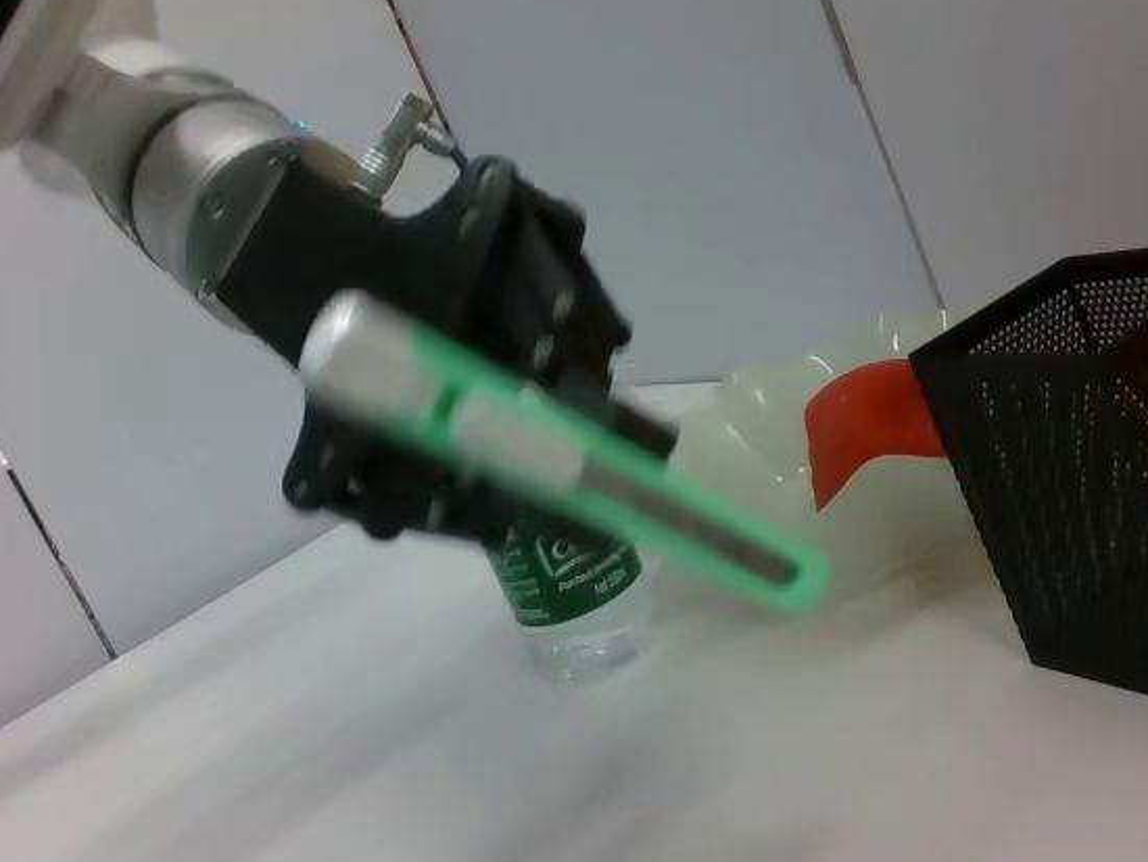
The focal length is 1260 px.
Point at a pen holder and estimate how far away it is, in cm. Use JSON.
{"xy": [1086, 451], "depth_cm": 33.7}
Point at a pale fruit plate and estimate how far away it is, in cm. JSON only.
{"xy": [752, 451], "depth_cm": 61.7}
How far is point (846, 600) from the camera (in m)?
0.49
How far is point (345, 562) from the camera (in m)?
0.85
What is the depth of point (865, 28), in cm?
64.2
